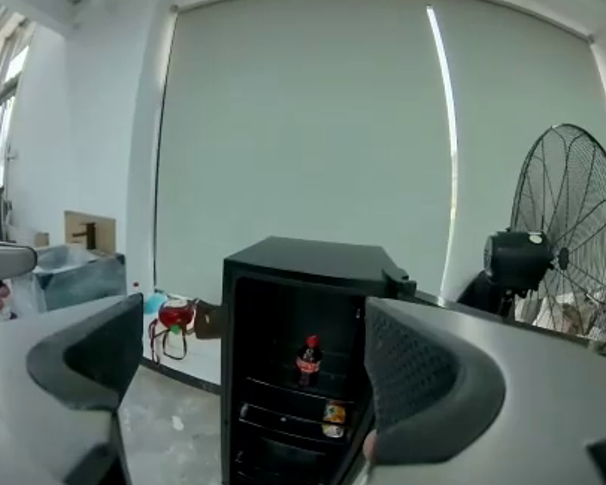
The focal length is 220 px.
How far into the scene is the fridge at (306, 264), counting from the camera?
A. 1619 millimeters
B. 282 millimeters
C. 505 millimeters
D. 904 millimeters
C.

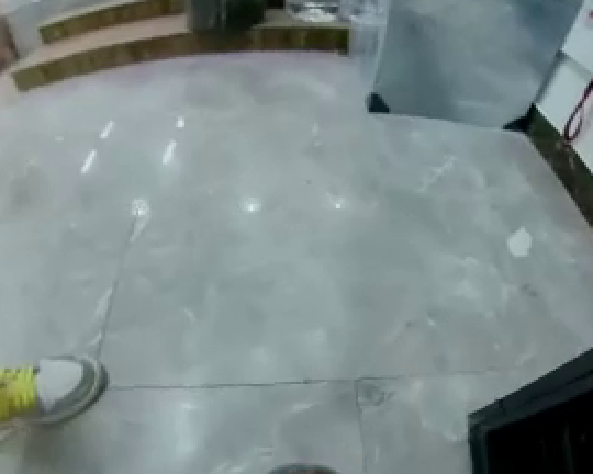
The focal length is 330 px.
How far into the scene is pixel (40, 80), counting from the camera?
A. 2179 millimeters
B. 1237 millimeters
B.

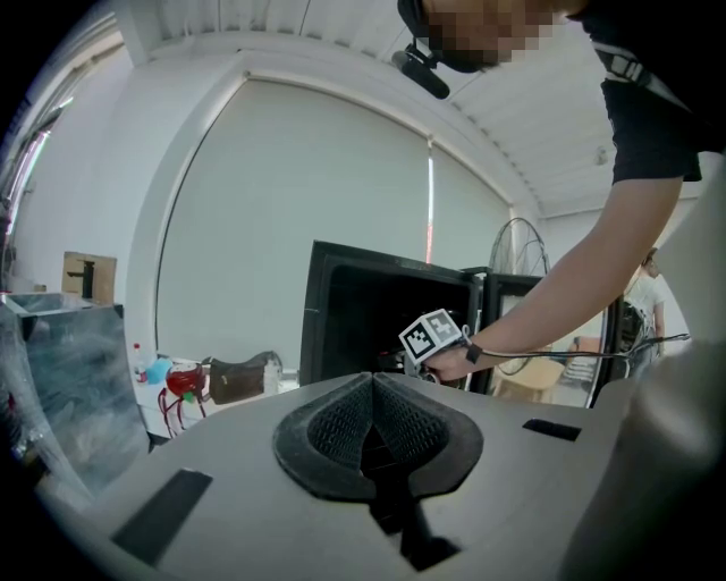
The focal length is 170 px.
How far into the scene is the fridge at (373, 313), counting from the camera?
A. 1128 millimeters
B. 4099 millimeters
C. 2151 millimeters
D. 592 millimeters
D.

